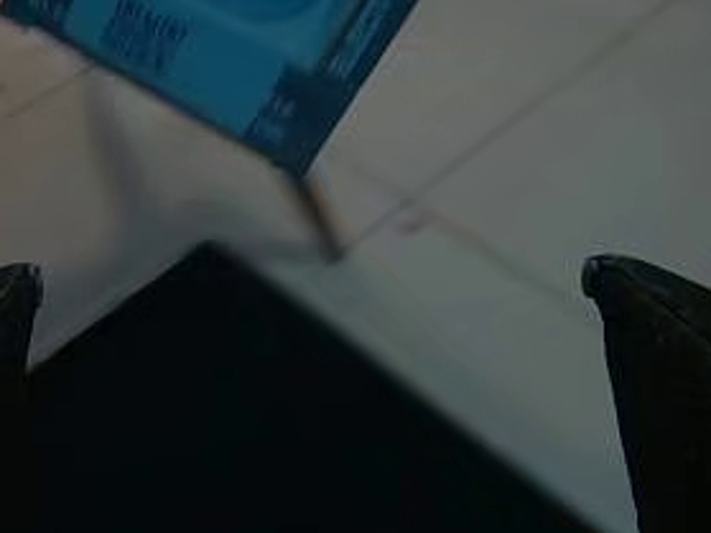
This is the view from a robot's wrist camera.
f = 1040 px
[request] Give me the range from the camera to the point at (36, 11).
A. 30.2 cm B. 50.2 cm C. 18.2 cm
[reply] C. 18.2 cm
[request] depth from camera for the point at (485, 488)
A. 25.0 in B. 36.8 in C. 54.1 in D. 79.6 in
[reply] B. 36.8 in
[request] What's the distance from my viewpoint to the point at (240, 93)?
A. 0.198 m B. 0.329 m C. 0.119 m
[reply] A. 0.198 m
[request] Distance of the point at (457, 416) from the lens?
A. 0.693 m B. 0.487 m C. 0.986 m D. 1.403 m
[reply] C. 0.986 m
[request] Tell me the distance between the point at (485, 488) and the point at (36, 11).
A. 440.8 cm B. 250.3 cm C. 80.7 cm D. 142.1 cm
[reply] C. 80.7 cm
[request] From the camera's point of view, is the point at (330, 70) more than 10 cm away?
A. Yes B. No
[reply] A. Yes
